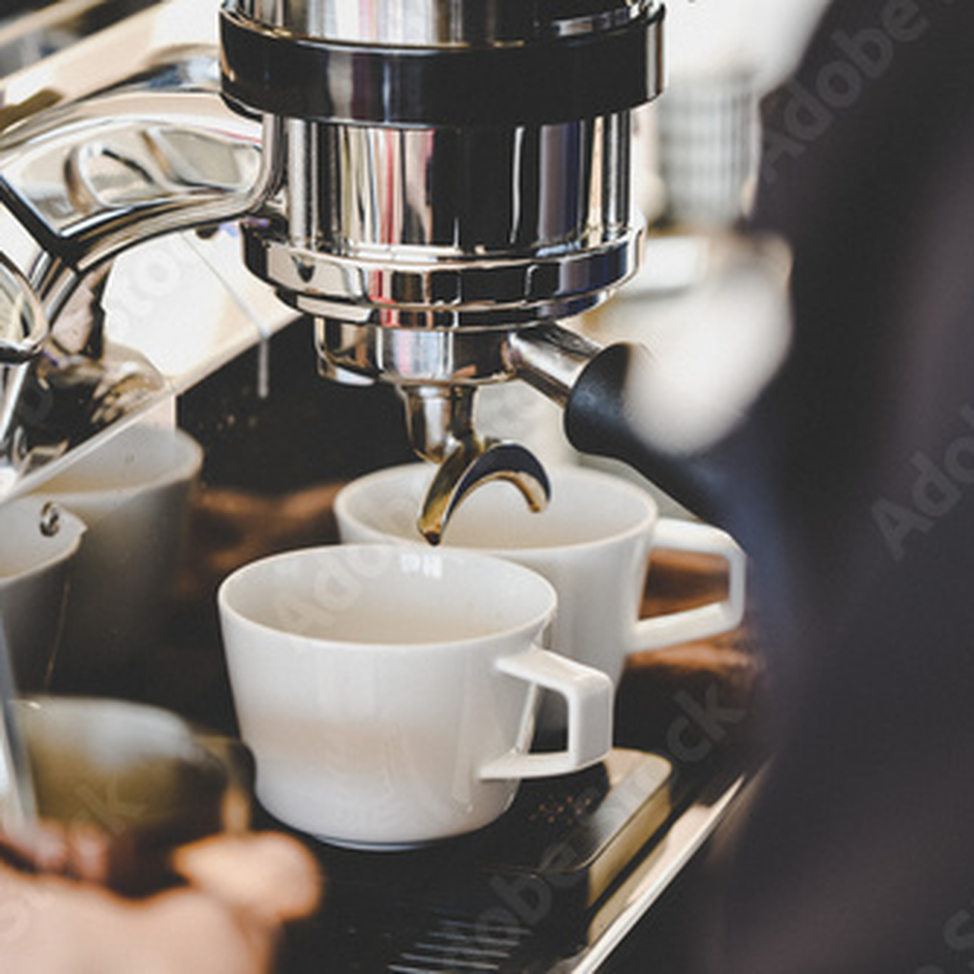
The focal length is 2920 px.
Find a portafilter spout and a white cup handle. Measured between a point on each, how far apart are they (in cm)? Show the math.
Portafilter spout: at (465, 456), depth ≈ 65.3 cm
White cup handle: at (701, 613), depth ≈ 79.6 cm
Difference in the image plane ≈ 7.6 cm
Depth difference = 79.6 − 65.3 = 14.3 cm
Straight-line distance = √(difference in the image plane² + depth difference²) = √(7.6² + 14.3²) = 16.2 cm
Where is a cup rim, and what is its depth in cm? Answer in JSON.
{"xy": [392, 555], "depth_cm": 74.9}
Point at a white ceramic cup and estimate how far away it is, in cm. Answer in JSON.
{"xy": [564, 552], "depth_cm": 76.2}
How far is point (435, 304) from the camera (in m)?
0.606
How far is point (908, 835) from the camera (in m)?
0.740
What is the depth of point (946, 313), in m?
0.714
